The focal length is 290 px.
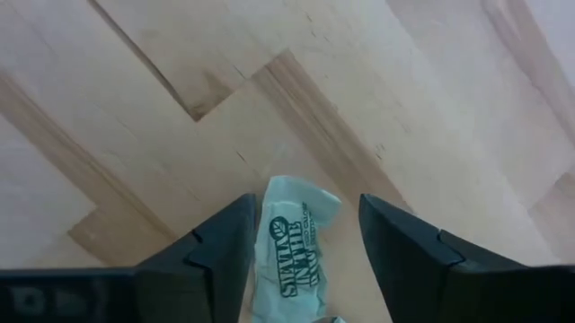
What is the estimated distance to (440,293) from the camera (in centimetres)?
6.2

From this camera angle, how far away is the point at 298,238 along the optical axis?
0.346ft

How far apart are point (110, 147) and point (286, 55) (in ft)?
0.229

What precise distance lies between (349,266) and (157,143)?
8.8cm

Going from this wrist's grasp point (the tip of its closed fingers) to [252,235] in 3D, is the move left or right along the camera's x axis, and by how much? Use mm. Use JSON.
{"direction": "left", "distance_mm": 22}

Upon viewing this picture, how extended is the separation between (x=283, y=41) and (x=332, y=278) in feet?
0.310

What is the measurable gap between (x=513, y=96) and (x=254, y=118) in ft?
0.385

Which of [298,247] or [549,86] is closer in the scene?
[298,247]

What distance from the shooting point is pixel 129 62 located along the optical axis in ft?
0.321

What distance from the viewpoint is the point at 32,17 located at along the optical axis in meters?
0.091

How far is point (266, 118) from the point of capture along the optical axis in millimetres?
108

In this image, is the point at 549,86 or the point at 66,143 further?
the point at 549,86

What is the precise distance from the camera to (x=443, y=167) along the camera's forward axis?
0.411 ft

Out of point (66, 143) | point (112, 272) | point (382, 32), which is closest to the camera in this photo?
point (112, 272)

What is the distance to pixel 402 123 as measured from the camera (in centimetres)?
12.0

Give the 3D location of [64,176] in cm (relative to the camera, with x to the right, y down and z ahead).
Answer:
(-7.3, 0.5, 9.6)

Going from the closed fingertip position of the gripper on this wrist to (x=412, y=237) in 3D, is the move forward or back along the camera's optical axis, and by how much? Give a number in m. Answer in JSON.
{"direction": "back", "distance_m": 0.036}

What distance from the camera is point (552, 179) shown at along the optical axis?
0.453 feet

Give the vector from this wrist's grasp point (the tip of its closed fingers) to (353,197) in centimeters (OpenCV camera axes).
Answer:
(1.7, -0.3, 0.9)

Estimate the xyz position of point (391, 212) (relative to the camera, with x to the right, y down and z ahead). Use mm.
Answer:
(32, 16, 89)

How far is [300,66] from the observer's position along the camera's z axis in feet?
0.360

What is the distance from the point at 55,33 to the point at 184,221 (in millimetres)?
74

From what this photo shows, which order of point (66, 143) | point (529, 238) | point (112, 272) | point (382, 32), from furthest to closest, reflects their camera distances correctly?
point (529, 238), point (382, 32), point (66, 143), point (112, 272)

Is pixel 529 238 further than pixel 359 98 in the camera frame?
Yes

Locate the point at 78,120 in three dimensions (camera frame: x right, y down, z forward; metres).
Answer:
(-0.068, -0.013, 0.096)

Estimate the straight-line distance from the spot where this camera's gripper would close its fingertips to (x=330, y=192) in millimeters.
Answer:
11
